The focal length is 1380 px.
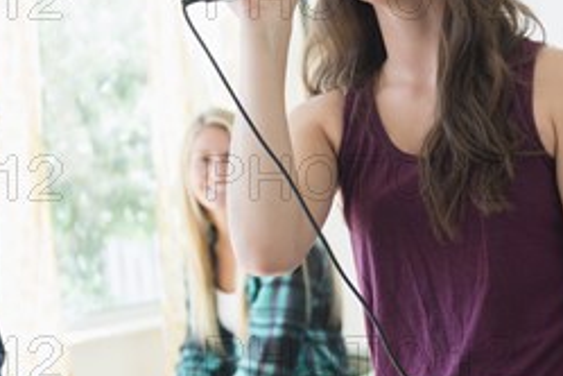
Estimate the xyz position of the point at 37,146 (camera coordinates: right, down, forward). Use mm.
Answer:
(-645, -110, 3756)

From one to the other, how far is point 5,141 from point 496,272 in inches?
100

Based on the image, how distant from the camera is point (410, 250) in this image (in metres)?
1.39

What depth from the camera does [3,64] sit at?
12.1ft

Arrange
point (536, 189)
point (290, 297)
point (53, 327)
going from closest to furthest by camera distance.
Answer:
point (536, 189)
point (290, 297)
point (53, 327)

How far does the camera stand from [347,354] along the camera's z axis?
10.5 feet

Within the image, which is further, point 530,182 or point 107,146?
point 107,146

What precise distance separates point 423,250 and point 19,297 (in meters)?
2.49

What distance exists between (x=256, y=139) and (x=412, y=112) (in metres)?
0.17

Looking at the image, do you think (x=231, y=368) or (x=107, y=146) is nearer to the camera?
(x=231, y=368)

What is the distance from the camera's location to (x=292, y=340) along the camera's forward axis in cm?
308

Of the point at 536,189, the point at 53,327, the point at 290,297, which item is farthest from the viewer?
the point at 53,327

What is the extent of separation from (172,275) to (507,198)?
285cm

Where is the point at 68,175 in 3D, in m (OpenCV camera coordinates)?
(-0.61, -0.03, 4.07)

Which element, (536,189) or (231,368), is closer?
(536,189)

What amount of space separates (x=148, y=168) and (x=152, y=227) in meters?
0.19

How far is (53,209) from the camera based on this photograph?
4011 mm

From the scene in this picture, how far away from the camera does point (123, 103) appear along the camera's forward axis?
421cm

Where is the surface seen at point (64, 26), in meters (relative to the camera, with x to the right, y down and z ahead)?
(-0.62, -0.46, 4.05)

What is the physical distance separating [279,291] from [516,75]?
172 cm

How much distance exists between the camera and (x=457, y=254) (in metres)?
1.36

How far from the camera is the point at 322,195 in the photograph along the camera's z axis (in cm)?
147

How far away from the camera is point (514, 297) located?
4.38ft
